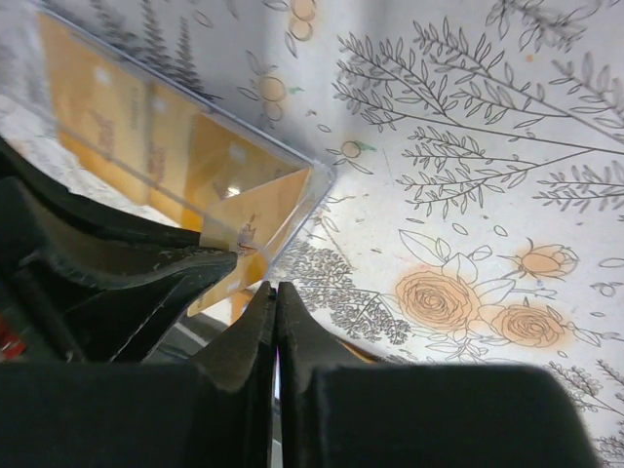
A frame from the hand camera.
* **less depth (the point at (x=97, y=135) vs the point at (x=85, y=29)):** the point at (x=85, y=29)
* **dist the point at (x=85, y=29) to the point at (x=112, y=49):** 0.7 in
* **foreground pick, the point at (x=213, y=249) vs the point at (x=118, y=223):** the point at (x=118, y=223)
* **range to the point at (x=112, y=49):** 8.2 in
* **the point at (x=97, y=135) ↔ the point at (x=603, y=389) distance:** 11.8 in
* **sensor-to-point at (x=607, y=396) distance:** 8.0 in
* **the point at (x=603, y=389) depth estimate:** 7.9 in
